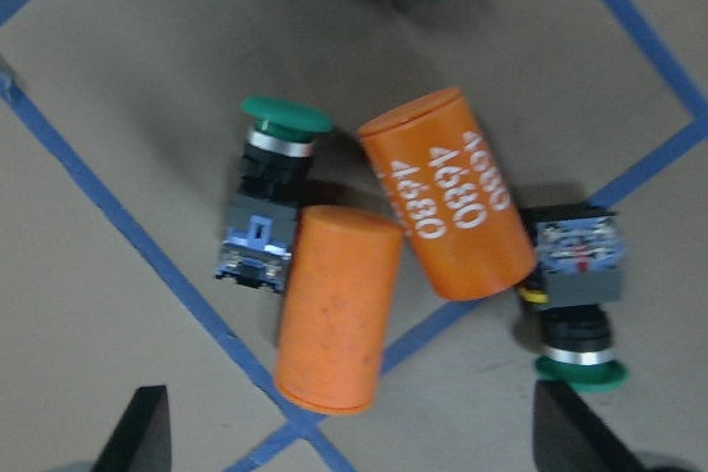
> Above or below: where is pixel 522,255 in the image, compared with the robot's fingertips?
Pixel 522,255 appears above the robot's fingertips in the image.
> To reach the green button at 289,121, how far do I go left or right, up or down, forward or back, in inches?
Expressed in the hand's own frame, the displacement to the green button at 289,121 is 0.7 inches to the left, 2.9 inches up and 3.1 inches forward.
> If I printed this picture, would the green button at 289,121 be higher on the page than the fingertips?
Yes.
